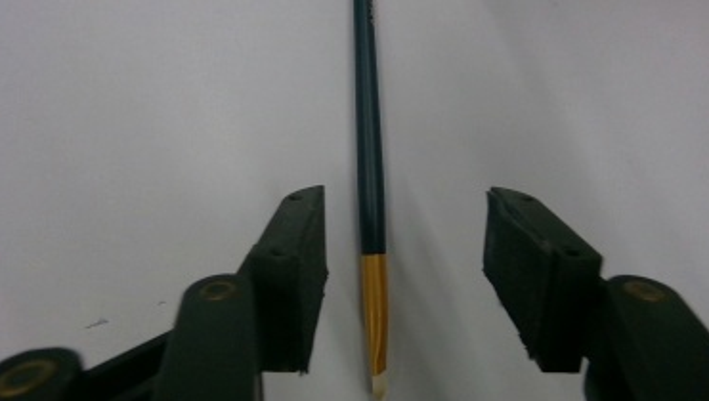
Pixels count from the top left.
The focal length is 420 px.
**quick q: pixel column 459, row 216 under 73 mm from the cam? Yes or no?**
no

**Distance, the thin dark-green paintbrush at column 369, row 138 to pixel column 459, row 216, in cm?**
3.8 cm

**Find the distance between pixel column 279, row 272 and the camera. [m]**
0.070 m

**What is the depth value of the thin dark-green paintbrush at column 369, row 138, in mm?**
130 mm

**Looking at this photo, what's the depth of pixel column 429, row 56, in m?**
0.137 m

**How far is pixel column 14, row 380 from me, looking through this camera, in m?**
0.056 m

